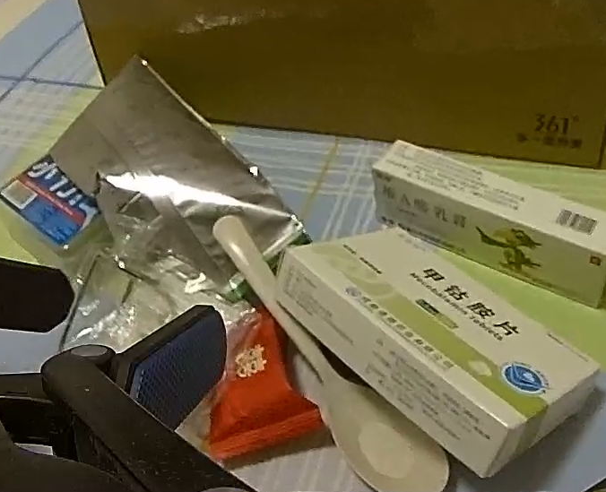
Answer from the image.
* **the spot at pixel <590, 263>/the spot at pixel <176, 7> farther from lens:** spot at pixel <176, 7>
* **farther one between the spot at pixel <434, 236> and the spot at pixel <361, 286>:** spot at pixel <434, 236>
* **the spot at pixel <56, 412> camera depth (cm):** 8.7
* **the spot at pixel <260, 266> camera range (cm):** 29.8
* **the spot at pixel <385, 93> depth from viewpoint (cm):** 37.3
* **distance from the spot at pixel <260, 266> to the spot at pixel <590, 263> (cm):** 14.7
